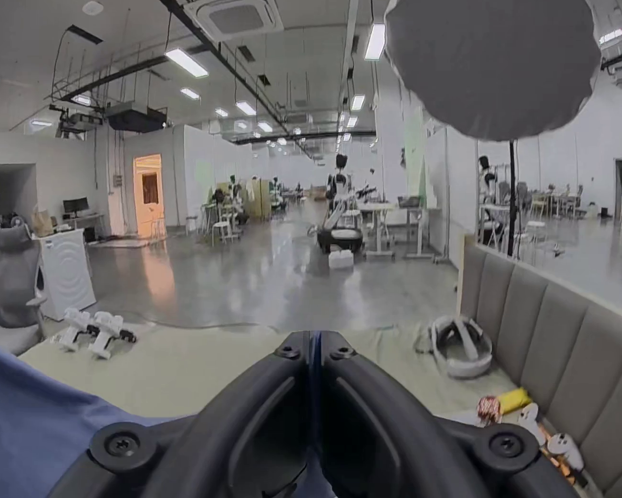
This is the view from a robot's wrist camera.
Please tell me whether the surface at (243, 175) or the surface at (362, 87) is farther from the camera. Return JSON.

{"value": "surface at (243, 175)"}

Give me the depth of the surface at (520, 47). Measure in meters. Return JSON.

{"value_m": 0.54}

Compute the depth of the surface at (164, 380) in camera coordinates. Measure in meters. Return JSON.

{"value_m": 0.80}

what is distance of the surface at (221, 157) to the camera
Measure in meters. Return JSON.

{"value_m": 7.21}

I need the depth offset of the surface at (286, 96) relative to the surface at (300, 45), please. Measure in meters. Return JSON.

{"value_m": 1.50}

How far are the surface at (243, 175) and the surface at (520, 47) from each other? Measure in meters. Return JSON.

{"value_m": 7.59}

